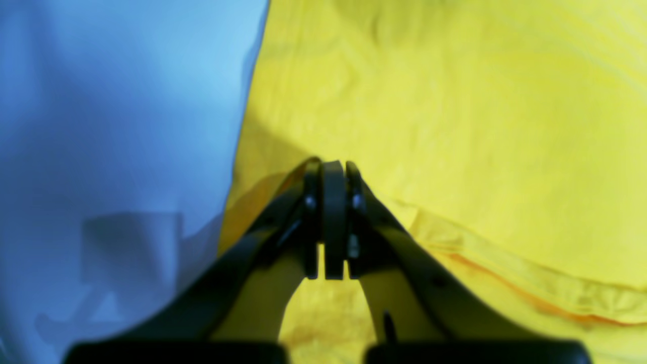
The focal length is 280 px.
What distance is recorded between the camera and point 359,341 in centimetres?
16.2

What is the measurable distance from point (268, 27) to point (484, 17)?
0.149m

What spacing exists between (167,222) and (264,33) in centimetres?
12.5

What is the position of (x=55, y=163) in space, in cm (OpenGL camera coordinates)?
(-15.0, 1.2, -14.8)

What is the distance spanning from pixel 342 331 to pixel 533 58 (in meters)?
0.226

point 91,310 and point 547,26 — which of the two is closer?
point 91,310

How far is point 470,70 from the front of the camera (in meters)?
0.186

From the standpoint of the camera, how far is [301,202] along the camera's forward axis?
0.092m

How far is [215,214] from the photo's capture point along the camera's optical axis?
0.155 m

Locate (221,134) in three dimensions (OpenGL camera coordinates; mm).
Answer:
(-63, 30, -160)

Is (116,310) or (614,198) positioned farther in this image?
(614,198)

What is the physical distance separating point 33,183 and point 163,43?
0.344 ft

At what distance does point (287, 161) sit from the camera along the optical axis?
16.3 cm

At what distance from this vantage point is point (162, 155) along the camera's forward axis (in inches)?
6.10

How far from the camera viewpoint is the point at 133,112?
0.155 metres

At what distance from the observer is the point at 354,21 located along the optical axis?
0.176m

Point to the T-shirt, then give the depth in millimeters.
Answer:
[455, 100], 182 millimeters
